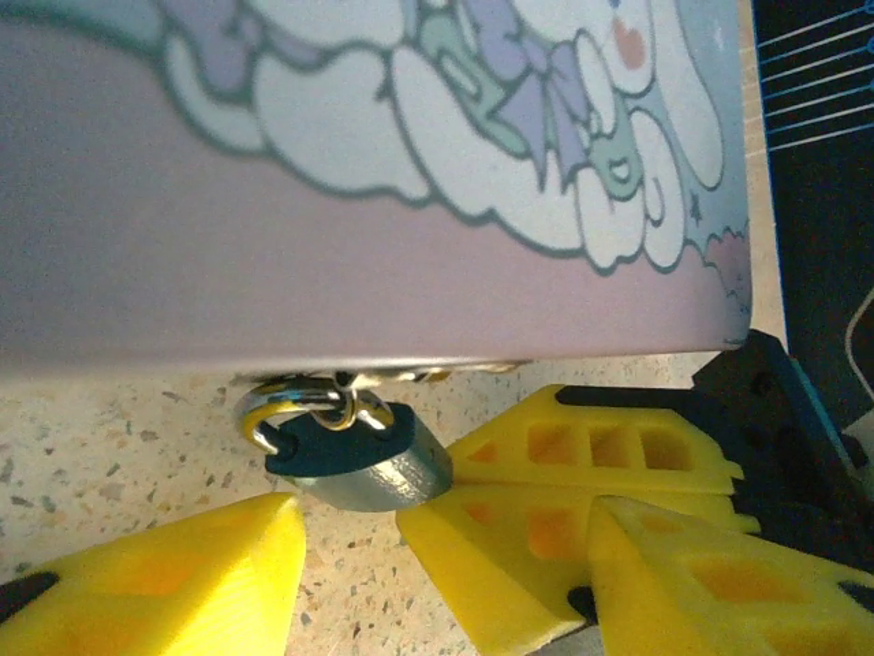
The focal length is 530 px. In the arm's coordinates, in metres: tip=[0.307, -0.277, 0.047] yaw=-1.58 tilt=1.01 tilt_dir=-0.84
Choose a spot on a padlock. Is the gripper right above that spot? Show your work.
Padlock: at (358, 462)
Spot straight below the gripper: (320, 498)
Offset right in the picture ≈ -0.020 m (as if seen from straight overhead; perspective puts the point's pixel right of the landing spot)
Offset up in the picture ≈ 0.012 m
Picture right, in the arm's axes = (cos(yaw), sin(yaw)) = (cos(-1.58), sin(-1.58)) = (-0.009, -1.000)
Picture up, in the arm's axes = (-sin(yaw), cos(yaw)) = (1.000, -0.009)
Move = offset right * picture right + offset up * picture up = -0.020 * (-0.009, -1.000) + 0.012 * (1.000, -0.009) = (0.012, 0.020) m
Target = tip + move = (0.307, -0.277) + (0.012, 0.020) = (0.319, -0.257) m
Distance to move = sqrt(0.012^2 + 0.020^2) = 0.023 m
Lined up (within 0.02 m)? 0.023 >= 0.02, so no
